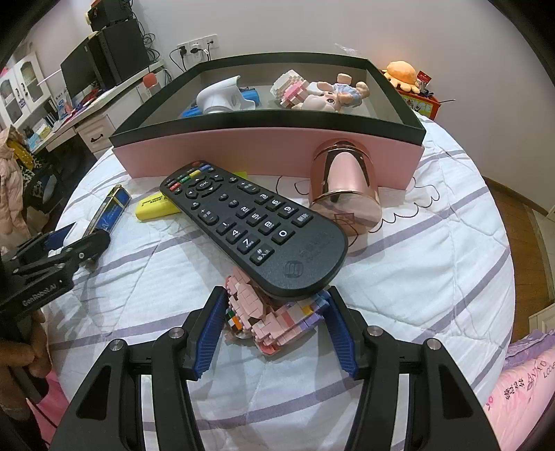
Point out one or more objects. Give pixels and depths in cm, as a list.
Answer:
- rose-gold cup (343, 187): 10.9 cm
- remote control (253, 222): 10.0 cm

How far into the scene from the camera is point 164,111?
220mm

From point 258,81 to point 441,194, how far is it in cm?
30.6

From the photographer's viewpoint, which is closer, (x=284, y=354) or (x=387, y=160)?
(x=284, y=354)

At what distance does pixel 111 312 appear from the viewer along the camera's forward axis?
12.0 cm

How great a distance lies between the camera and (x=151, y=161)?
173 millimetres

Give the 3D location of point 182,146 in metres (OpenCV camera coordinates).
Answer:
(-0.076, -0.076, 0.156)

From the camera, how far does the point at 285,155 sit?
0.152 m

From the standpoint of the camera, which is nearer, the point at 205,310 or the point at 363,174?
the point at 205,310

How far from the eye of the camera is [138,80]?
705 mm

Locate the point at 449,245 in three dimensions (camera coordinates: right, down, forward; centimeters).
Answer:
(13.4, 0.5, 12.2)

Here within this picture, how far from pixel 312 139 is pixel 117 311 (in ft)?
0.620

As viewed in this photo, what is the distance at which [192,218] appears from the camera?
11.7 centimetres

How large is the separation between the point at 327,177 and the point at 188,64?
4.204ft

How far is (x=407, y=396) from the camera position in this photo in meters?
0.077

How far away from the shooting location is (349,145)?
126mm

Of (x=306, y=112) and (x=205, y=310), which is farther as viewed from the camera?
(x=306, y=112)

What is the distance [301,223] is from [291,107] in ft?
0.631
